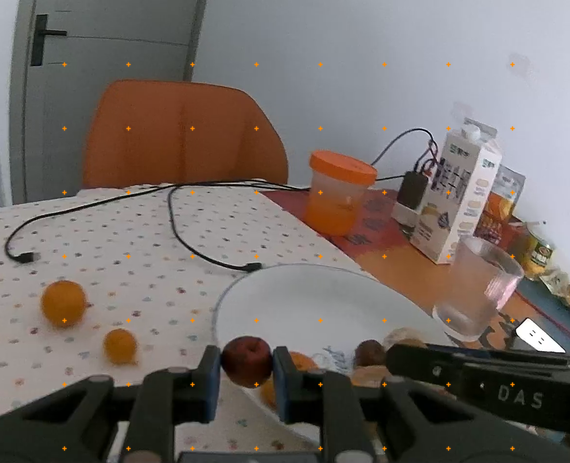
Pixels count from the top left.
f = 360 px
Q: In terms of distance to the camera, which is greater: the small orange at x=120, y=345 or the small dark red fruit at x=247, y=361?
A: small orange
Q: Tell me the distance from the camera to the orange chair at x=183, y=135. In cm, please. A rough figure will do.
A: 77
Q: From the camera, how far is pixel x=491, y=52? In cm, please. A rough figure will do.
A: 69
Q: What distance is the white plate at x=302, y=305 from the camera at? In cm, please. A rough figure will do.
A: 33
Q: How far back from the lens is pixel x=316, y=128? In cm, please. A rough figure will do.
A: 114
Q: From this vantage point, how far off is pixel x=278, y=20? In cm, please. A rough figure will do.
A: 119
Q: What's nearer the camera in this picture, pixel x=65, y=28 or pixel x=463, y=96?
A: pixel x=463, y=96
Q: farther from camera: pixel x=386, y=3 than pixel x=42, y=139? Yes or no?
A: no
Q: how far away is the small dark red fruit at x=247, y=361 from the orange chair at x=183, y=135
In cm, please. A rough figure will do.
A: 72
